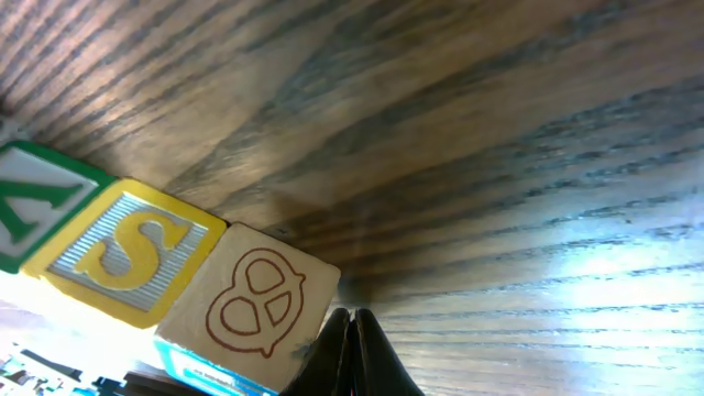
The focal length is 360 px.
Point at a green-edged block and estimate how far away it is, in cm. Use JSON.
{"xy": [50, 183], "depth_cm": 8.3}
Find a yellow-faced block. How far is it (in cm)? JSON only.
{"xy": [123, 257], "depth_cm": 7.7}
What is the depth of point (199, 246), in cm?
8.2
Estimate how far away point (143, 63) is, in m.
0.061
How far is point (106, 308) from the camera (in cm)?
7.2
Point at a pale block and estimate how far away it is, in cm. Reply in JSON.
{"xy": [238, 328], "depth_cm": 7.4}
